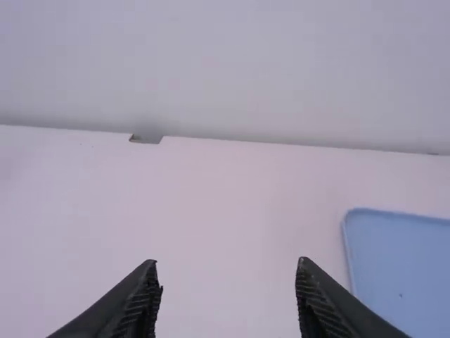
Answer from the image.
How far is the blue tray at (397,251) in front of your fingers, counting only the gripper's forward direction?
The blue tray at (397,251): 0.205 meters.
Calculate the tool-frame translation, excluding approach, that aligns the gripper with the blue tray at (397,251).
The gripper should go 0.222 meters right and 0.175 meters down.
